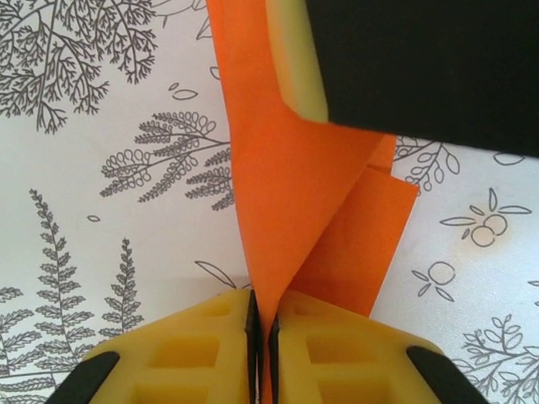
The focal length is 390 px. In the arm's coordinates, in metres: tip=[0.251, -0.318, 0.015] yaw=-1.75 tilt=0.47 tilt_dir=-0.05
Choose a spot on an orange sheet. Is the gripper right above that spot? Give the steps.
Orange sheet: at (322, 208)
Spot straight below the gripper: (262, 303)
Error right in the picture ≈ 0.012 m
Error up in the picture ≈ 0.027 m
Picture right, in the arm's axes = (cos(yaw), sin(yaw)) = (cos(-1.75), sin(-1.75)) = (-0.178, -0.984)
Picture up, in the arm's axes = (-sin(yaw), cos(yaw)) = (0.984, -0.178)
Move = error right × picture right + error up × picture up = 0.012 × (-0.178, -0.984) + 0.027 × (0.984, -0.178) = (0.024, -0.017) m
Goal = tip + move = (0.251, -0.318) + (0.024, -0.017) = (0.275, -0.335) m
Length of the move = √(0.024² + (-0.017)²) = 0.029 m
Lined up (within 0.02 m)? 0.029 ≥ 0.02, so no
